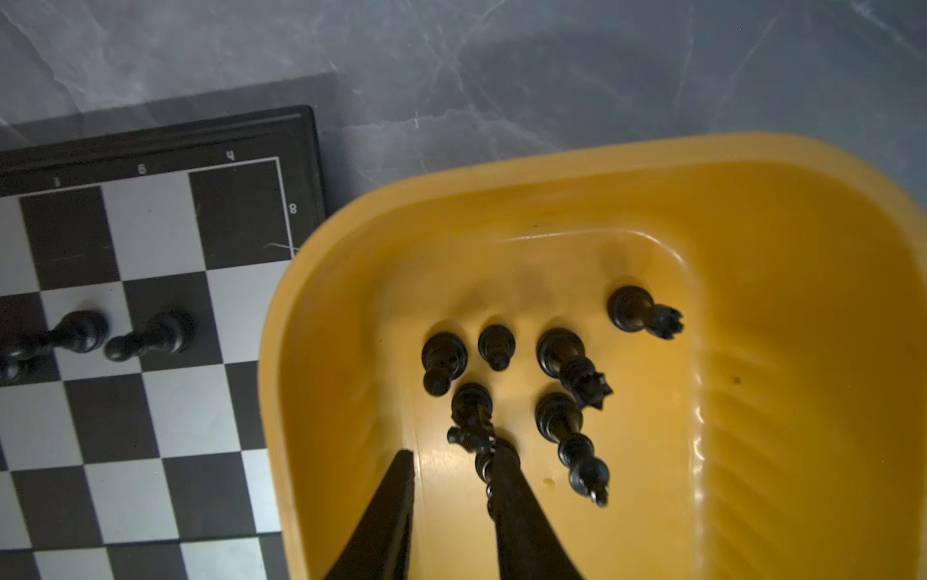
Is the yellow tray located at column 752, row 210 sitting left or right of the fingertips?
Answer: right
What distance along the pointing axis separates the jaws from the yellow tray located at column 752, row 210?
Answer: Roughly 0.029 meters.
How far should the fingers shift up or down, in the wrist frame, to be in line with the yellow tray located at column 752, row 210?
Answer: 0.062 meters up relative to the gripper axis.
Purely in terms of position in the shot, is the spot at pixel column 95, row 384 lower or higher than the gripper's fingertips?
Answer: In the shot, the spot at pixel column 95, row 384 appears higher than the gripper's fingertips.
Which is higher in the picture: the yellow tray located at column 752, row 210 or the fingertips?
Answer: The yellow tray located at column 752, row 210 is higher in the picture.
